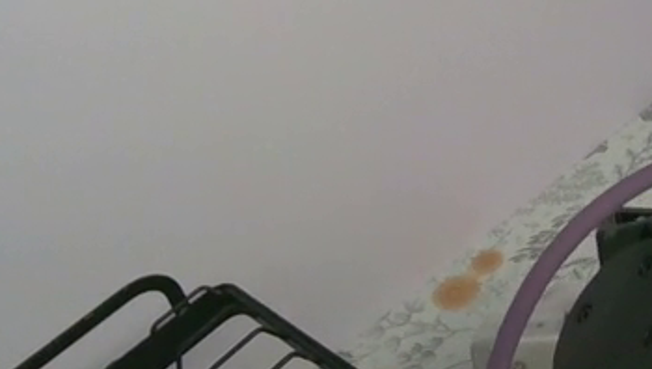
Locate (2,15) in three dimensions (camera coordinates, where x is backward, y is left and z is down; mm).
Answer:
(-457, 169, -91)

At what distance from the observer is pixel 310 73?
1.849ft

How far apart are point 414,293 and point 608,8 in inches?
12.20

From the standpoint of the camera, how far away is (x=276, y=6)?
1.754 ft

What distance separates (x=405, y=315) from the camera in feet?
2.186

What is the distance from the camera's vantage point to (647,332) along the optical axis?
209mm

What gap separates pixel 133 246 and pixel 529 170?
1.160ft

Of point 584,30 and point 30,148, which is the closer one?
point 30,148

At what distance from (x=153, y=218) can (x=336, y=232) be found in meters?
0.142

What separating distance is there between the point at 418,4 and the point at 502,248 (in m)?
0.229

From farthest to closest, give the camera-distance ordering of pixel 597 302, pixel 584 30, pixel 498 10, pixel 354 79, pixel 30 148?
pixel 584 30, pixel 498 10, pixel 354 79, pixel 30 148, pixel 597 302

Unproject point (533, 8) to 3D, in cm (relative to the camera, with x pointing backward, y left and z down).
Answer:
(-65.2, -17.4, -14.8)

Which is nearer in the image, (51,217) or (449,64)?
(51,217)

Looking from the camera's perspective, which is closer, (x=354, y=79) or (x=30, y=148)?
(x=30, y=148)

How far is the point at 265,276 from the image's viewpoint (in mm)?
600

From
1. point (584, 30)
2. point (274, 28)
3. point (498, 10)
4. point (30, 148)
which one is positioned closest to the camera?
point (30, 148)

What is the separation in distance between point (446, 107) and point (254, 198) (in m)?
0.172

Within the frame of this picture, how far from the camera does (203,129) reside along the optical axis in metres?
0.538

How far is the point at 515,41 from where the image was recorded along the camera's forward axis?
65.4 centimetres

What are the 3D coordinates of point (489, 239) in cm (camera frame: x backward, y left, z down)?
(-70.4, -14.5, 4.8)

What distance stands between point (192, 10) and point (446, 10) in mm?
200

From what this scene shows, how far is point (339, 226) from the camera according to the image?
62.2 centimetres

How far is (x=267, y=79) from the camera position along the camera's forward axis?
549 mm
